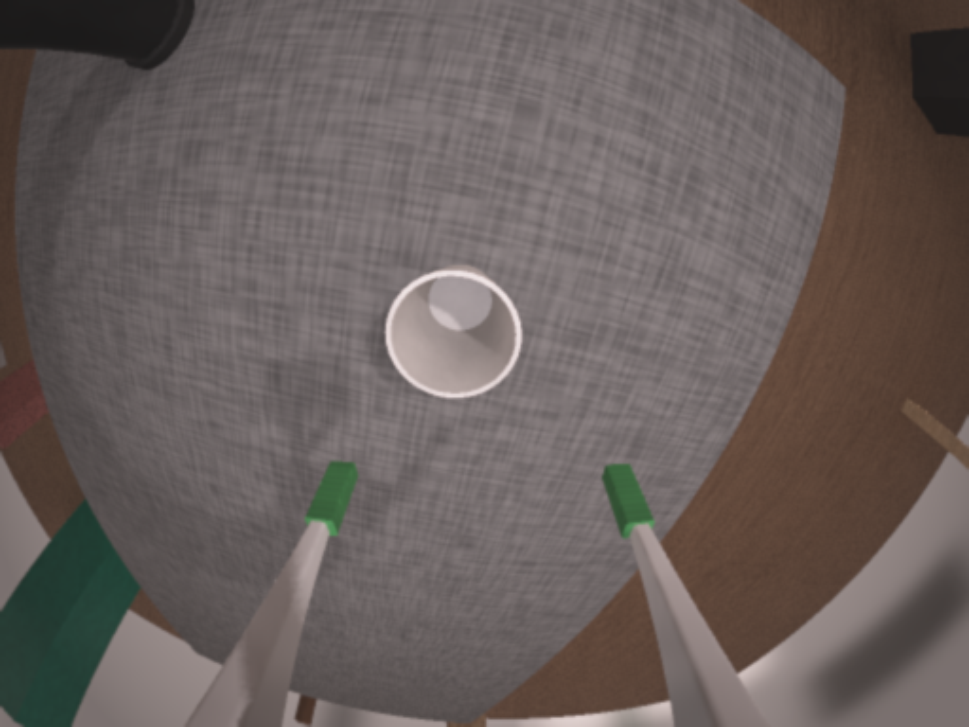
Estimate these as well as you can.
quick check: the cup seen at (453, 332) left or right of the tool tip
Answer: I'm going with left.
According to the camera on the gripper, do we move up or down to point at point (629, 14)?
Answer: Up from the camera's view.
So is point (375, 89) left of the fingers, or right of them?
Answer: Left for point (375, 89).
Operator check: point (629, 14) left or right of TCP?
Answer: Right, I think.
